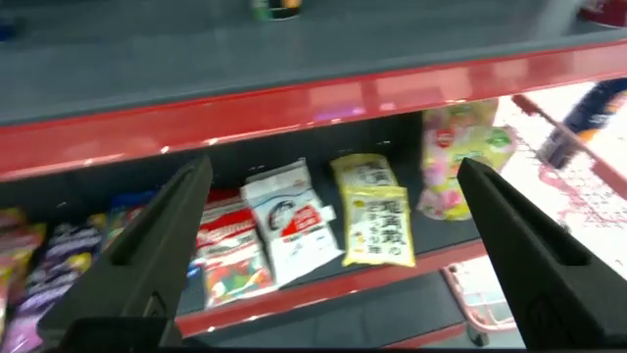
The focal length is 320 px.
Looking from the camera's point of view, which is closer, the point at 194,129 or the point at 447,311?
the point at 194,129

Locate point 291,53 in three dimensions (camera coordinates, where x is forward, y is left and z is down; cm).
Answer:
(31.3, 2.1, -12.7)

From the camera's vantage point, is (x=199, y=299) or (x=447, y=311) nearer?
(x=199, y=299)

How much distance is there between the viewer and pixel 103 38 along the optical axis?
0.359 m

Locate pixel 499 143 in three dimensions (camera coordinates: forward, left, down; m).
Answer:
(0.587, -0.342, -0.073)

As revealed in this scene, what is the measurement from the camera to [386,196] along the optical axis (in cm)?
69.2

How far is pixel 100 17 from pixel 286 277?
47.9 cm

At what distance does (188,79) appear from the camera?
285 mm

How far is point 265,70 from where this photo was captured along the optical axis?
29.1cm

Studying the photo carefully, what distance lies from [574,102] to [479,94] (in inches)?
16.38

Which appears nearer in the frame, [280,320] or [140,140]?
[140,140]

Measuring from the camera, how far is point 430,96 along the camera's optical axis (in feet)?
1.016

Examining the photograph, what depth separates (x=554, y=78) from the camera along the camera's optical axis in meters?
0.336

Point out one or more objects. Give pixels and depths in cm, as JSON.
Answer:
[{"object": "white snack bag", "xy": [289, 221], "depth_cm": 62.2}, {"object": "yellow snack bag", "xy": [377, 221], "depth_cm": 64.7}]

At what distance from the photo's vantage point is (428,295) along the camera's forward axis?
3.157 feet

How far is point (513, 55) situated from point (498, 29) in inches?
1.72

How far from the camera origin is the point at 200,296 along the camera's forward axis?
1.846 feet

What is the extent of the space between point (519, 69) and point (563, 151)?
410 mm
